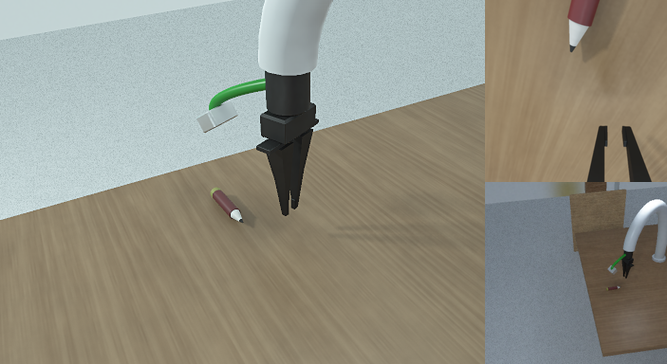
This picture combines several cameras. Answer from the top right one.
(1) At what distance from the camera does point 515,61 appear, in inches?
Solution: roughly 6.0 in
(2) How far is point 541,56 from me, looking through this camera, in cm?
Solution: roughly 14.6 cm
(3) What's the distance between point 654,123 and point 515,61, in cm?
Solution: roughly 14.6 cm
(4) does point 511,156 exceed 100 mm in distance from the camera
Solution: yes
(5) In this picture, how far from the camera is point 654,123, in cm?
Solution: roughly 17.1 cm
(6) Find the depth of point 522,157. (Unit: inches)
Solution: roughly 8.8 in
